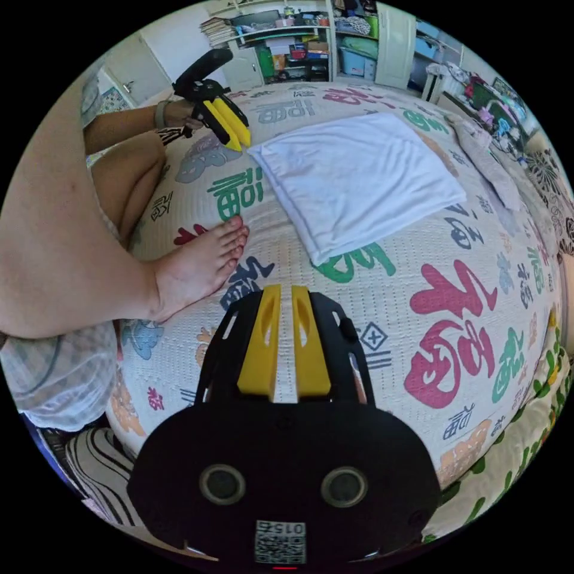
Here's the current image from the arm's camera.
Relative to the camera, pixel (375, 239) sits at a depth of 17.1 centimeters.
The nearer to the camera, of pixel (353, 178) and pixel (371, 338), is pixel (371, 338).
Between pixel (394, 360) and pixel (373, 232), the one that comes first in depth is pixel (394, 360).
Pixel (391, 173) has a depth from the camera of 18.4 centimeters.
The distance between the camera and pixel (363, 330) comes out to 15.9 centimeters.
